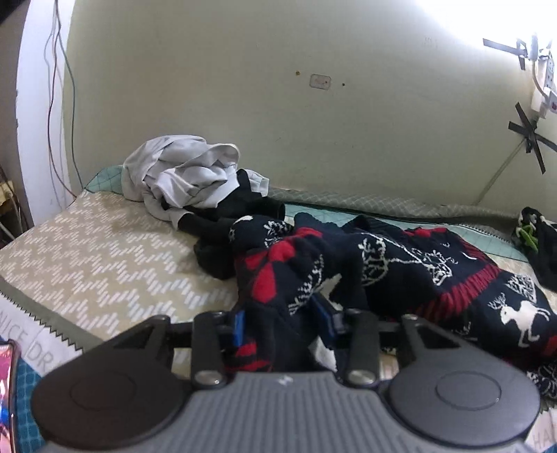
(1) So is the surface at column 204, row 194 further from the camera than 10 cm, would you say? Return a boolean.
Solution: true
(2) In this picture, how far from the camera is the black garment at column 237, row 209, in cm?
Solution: ~31.0 cm
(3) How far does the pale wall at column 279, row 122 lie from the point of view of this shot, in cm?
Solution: ~43.3 cm
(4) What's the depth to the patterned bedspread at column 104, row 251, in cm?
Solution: ~26.4 cm
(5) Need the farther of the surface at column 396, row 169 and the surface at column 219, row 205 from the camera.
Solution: the surface at column 396, row 169
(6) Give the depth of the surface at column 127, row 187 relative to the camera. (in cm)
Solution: ~39.3 cm
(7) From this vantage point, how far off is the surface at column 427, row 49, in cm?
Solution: ~33.3 cm
